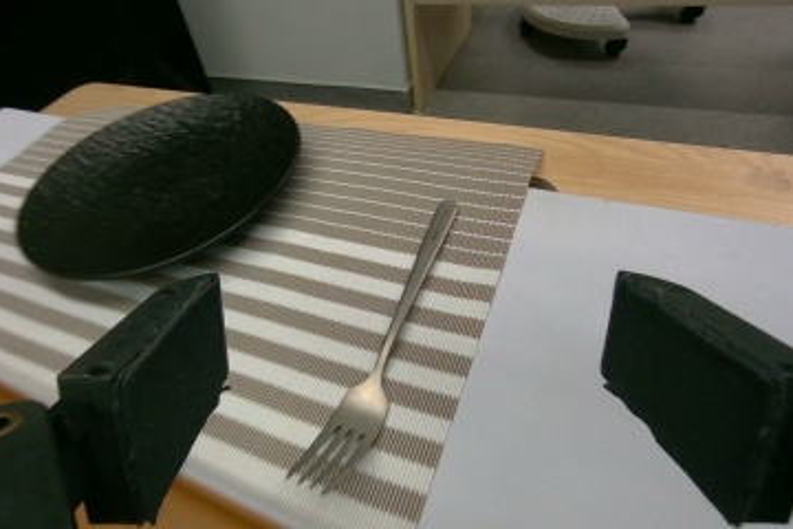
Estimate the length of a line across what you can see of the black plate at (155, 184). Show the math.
Actual span ~ 20.2 cm
Opposite edges: (23, 252), (291, 118)
Apparent span = sqrt((291 - 23)**2 + (252 - 118)**2) = 300 px
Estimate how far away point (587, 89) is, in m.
1.439
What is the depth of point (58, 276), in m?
0.287
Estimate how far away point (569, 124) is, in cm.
133.9
